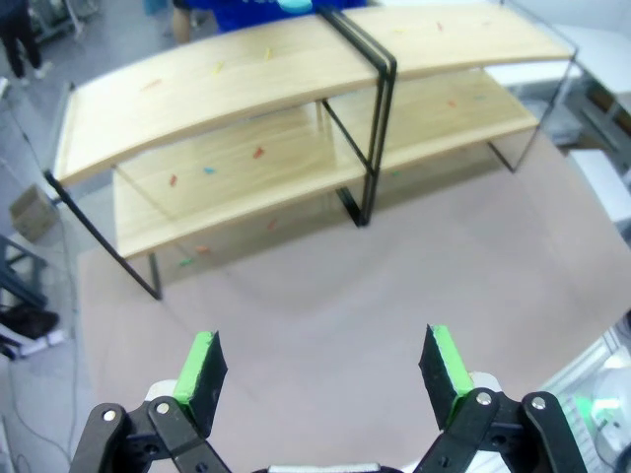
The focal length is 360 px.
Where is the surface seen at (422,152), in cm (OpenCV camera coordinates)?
(17.4, -14.8, 55.9)

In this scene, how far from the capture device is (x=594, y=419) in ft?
1.865

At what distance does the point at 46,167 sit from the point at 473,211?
73.1 centimetres

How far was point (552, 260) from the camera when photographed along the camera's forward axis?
632 millimetres

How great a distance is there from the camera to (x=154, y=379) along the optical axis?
53.6 centimetres

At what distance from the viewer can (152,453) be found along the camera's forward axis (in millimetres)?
86

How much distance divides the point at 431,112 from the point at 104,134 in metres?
0.539

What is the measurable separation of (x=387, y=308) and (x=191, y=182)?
0.386m

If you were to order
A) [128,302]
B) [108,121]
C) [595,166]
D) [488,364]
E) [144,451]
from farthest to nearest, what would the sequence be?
[595,166]
[128,302]
[488,364]
[108,121]
[144,451]

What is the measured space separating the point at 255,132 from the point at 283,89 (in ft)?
0.753

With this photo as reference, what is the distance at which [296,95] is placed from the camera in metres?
0.371

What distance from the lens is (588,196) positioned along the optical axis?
709mm

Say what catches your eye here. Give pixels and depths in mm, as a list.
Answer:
- shelves (247, 83): 381 mm

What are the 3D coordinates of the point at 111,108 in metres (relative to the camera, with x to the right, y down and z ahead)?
(-0.256, -0.167, 0.375)

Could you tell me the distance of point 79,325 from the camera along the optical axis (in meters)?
1.298

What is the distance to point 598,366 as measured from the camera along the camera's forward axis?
61.5 centimetres

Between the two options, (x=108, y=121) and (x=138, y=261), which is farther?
(x=138, y=261)

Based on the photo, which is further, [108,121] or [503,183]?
[503,183]
